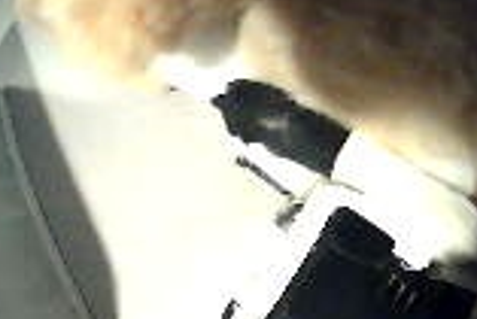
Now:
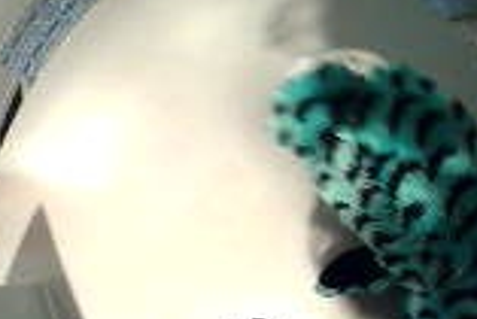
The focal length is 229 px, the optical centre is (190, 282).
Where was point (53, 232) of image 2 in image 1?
[22, 32]
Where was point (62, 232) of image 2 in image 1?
[33, 22]
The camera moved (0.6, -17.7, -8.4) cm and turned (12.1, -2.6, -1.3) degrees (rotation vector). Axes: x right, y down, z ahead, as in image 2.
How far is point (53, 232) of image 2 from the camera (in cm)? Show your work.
Same point in image 1: (22, 32)
Lens distortion: too large to triangulate
Estimated depth ≈ 25.8 cm
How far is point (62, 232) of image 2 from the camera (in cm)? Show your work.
Same point in image 1: (33, 22)
Lens distortion: too large to triangulate
Estimated depth ≈ 24.7 cm
